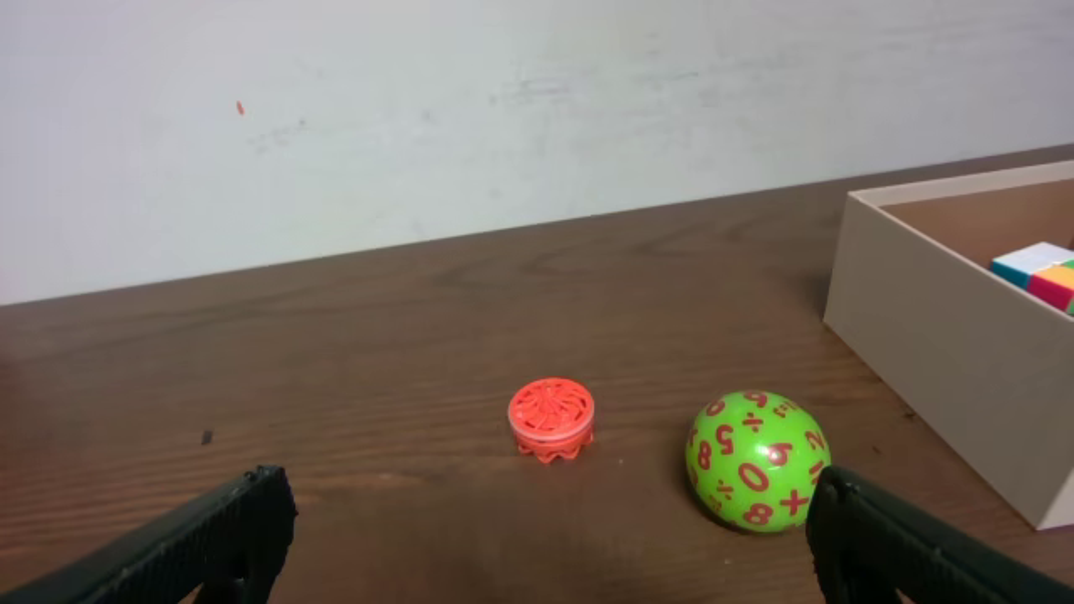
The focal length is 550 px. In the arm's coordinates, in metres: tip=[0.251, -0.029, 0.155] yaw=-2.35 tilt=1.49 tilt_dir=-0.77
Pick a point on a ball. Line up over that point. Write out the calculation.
Ball: pixel (759, 453)
Spot straight below the gripper: below the image
Gap right in the image ≈ 0.085 m
Gap up in the image ≈ 0.103 m
Image right, in the arm's axes = (cos(yaw), sin(yaw)) = (cos(-2.35), sin(-2.35)) = (-0.703, -0.711)
Image up, in the arm's axes = (-sin(yaw), cos(yaw)) = (0.711, -0.703)
Move = gap right · image right + gap up · image up = 0.085 · (-0.703, -0.711) + 0.103 · (0.711, -0.703) = (0.013, -0.133) m
Target = tip + move = (0.251, -0.029) + (0.013, -0.133) = (0.264, -0.162) m
Length of the move = √(0.013² + (-0.133)²) = 0.134 m
Lined up before the move (within 0.02 m)? 0.134 ≥ 0.02, so no
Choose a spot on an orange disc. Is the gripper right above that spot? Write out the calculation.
Orange disc: pixel (549, 410)
Spot straight below the gripper: below the image
Gap right in the image ≈ -0.009 m
Gap up in the image ≈ 0.178 m
Image right, in the arm's axes = (cos(yaw), sin(yaw)) = (cos(-2.35), sin(-2.35)) = (-0.703, -0.711)
Image up, in the arm's axes = (-sin(yaw), cos(yaw)) = (0.711, -0.703)
Move = gap right · image right + gap up · image up = -0.009 · (-0.703, -0.711) + 0.178 · (0.711, -0.703) = (0.133, -0.119) m
Target = tip + move = (0.251, -0.029) + (0.133, -0.119) = (0.384, -0.148) m
Length of the move = √(0.133² + (-0.119)²) = 0.178 m
Lined up (within 0.02 m)? 0.178 ≥ 0.02, so no
